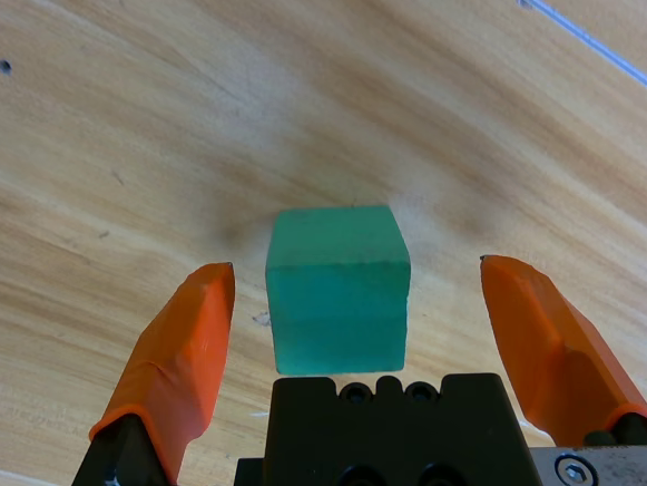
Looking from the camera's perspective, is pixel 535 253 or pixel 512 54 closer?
pixel 512 54

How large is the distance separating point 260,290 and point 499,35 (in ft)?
0.391

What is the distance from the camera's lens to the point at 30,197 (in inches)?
5.99

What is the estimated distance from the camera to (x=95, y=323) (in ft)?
0.580

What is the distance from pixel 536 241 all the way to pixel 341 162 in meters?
0.080

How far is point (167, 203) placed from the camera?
0.506 feet

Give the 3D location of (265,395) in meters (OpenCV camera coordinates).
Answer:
(-0.026, 0.068, 0.196)

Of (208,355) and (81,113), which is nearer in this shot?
(208,355)

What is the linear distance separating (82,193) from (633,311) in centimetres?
21.9

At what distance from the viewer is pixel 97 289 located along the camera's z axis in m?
0.169

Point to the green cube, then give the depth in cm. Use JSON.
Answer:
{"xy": [339, 302], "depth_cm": 12.5}

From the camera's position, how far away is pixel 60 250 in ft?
0.530

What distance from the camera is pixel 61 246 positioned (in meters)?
0.161

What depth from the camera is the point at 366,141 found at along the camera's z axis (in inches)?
5.71

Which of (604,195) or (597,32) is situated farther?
(604,195)

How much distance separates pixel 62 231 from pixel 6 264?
0.092 feet

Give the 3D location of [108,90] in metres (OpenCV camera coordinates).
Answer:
(-0.067, -0.047, 0.137)

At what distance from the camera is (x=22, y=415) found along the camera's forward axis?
0.199 m
